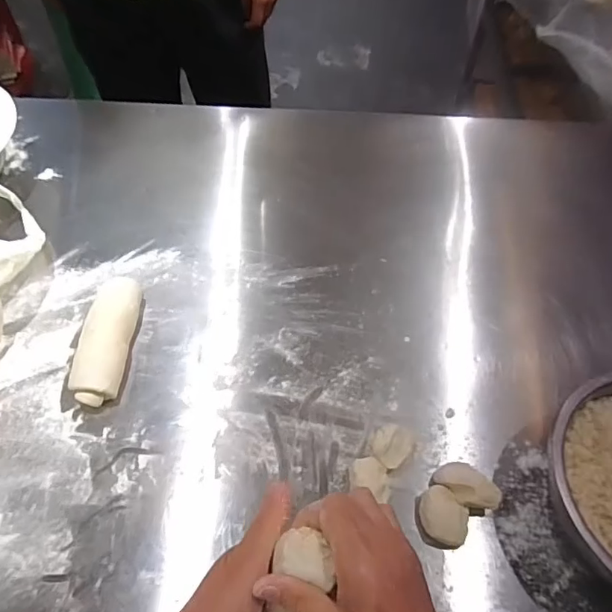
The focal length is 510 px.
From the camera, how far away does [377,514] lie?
13.45 inches

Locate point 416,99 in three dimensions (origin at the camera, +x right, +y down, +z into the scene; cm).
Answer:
(44.8, -84.0, 206.9)

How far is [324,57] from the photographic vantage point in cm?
238.2

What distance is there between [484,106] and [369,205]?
62.6 centimetres

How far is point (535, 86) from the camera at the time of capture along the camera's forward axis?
145.0 cm

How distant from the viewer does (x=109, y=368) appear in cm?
51.6

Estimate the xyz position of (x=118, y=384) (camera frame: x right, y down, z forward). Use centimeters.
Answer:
(-19.2, 8.0, 52.0)

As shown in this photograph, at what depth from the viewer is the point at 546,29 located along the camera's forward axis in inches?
43.24

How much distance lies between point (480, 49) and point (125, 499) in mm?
1982

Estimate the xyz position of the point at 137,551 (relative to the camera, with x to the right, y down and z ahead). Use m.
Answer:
(-0.145, 0.212, 0.438)

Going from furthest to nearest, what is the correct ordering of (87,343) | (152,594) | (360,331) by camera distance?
(360,331) > (87,343) > (152,594)

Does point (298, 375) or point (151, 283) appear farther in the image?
point (151, 283)

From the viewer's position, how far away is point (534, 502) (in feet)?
1.573

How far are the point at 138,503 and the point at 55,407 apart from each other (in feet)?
0.442

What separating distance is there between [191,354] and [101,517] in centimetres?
17.7

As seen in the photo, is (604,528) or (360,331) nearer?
(604,528)

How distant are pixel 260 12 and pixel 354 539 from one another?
99.9 cm

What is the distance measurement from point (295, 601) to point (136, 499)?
21.6cm

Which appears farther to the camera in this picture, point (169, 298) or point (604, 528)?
point (169, 298)

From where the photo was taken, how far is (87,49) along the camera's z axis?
1.103 meters

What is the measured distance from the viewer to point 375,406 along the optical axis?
52.9 centimetres

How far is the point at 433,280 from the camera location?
5.779 ft

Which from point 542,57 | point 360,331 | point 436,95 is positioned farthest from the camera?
point 436,95
